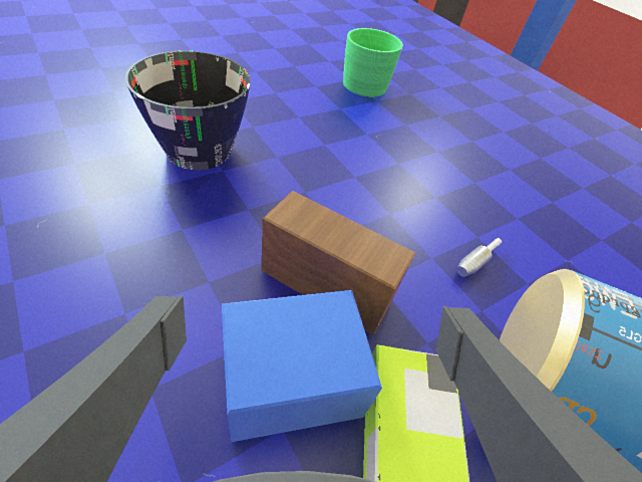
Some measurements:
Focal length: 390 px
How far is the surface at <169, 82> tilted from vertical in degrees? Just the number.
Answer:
14
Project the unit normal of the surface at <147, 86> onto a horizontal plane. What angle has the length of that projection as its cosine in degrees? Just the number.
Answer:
13
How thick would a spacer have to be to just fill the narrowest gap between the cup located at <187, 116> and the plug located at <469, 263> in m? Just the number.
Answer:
0.159
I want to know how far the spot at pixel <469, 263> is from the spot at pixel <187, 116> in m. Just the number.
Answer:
0.179
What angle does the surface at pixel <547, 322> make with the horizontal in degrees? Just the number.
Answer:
90
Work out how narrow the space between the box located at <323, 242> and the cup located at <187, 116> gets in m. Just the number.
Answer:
0.069
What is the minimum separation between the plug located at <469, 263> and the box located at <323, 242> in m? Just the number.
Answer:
0.046
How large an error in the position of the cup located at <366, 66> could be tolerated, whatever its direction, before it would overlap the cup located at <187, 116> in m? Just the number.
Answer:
0.123
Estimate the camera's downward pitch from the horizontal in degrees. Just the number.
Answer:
48
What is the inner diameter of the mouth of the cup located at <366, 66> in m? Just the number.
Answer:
0.046
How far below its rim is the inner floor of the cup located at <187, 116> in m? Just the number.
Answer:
0.048
